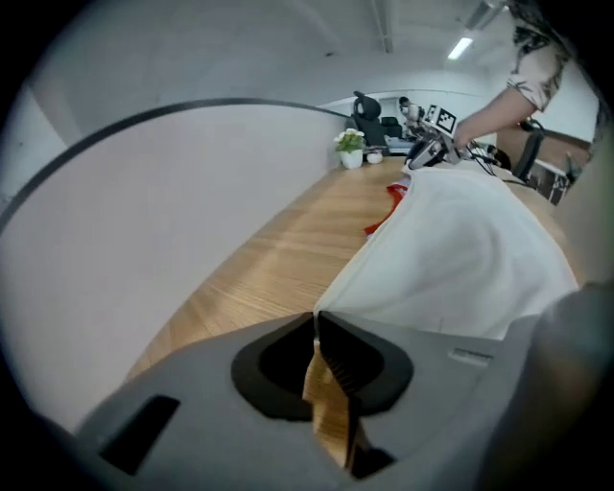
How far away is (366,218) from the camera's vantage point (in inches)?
8.99

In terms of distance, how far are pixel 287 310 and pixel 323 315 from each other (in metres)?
0.049

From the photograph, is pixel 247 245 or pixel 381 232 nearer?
pixel 381 232

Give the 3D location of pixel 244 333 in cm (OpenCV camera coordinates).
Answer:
(-3.9, 5.3, 7.1)

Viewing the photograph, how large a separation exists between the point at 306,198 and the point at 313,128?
259 millimetres

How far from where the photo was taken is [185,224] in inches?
6.19

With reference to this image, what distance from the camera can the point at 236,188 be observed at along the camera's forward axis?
21.9 cm

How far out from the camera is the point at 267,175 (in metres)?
0.273

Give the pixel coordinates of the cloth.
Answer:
(461, 258)

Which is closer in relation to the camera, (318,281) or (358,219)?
(318,281)

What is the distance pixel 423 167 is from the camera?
0.308 metres

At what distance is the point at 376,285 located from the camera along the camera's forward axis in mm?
132

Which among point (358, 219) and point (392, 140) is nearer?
point (358, 219)

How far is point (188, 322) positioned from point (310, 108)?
1.982ft

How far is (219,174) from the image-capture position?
0.188m

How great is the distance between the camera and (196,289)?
0.572ft

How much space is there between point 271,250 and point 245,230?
77 mm

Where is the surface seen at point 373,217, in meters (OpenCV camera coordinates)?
(0.102, -0.041, 0.225)
